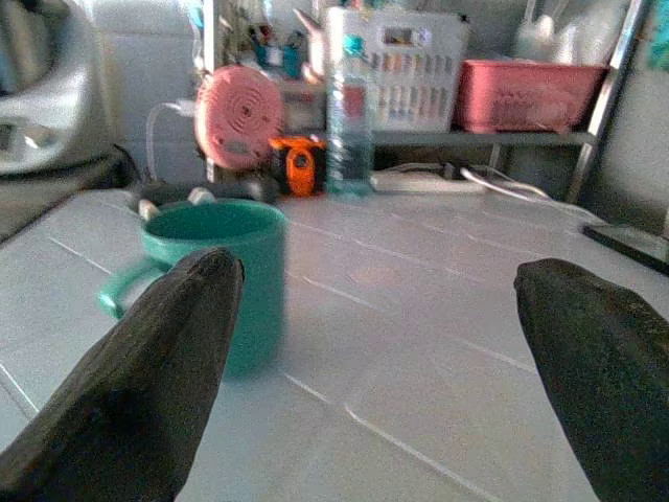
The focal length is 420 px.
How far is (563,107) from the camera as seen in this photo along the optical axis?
773 millimetres

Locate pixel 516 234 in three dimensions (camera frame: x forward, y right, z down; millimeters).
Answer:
(513, 222, -14)

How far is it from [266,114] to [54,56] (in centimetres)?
41.2

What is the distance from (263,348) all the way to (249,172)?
0.44 metres

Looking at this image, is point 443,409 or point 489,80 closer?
point 443,409

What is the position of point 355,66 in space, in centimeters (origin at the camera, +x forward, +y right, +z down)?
(59.4, 3.1, -25.3)

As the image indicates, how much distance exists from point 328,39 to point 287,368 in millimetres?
582

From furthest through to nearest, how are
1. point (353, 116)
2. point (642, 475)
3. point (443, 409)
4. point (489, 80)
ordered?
point (489, 80)
point (353, 116)
point (443, 409)
point (642, 475)

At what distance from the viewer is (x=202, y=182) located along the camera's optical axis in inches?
22.46

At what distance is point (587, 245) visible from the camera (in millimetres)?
496

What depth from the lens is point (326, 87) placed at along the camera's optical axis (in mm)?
696

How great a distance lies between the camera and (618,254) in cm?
47.3

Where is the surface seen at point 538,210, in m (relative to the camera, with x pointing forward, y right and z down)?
(0.601, 0.292, -0.051)

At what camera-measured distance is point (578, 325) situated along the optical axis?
77 mm

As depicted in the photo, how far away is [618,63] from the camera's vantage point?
758 mm

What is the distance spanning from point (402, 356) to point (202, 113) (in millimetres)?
475

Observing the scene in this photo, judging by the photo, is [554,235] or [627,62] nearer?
[554,235]

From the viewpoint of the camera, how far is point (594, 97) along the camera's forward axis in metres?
0.79

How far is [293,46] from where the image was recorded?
849mm

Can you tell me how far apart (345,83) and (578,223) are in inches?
14.57

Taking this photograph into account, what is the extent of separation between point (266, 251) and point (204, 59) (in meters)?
0.52

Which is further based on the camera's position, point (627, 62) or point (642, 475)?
point (627, 62)

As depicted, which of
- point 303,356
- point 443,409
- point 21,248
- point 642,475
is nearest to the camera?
point 642,475
